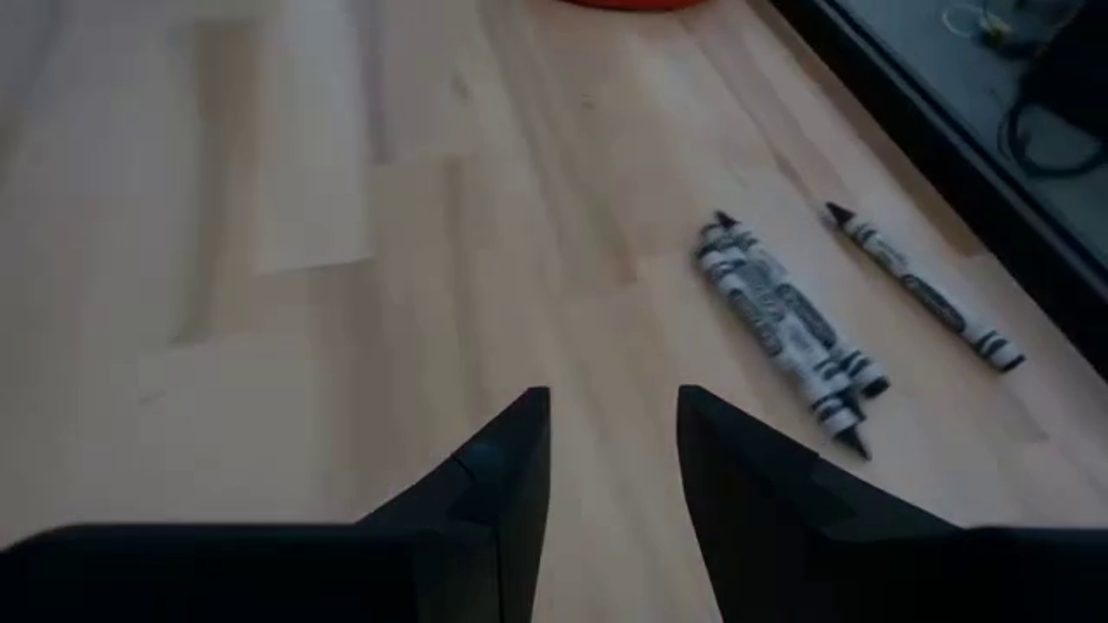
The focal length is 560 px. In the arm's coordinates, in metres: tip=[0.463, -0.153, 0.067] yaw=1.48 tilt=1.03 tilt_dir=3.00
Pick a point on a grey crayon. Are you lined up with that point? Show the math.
Grey crayon: at (991, 345)
Spot straight below the gripper: (577, 520)
Offset right in the image ≈ 0.150 m
Offset up in the image ≈ 0.063 m
Image right, in the arm's axes = (cos(yaw), sin(yaw)) = (cos(1.48), sin(1.48)) = (0.091, 0.996)
Image up, in the arm's axes = (-sin(yaw), cos(yaw)) = (-0.996, 0.091)
Move = offset right * image right + offset up * image up = 0.150 * (0.091, 0.996) + 0.063 * (-0.996, 0.091) = (-0.049, 0.155) m
Goal = tip + move = (0.463, -0.153) + (-0.049, 0.155) = (0.414, 0.002) m
Length of the move = sqrt((-0.049)^2 + 0.155^2) = 0.163 m
Lined up (within 0.02 m)? 0.163 >= 0.02, so no
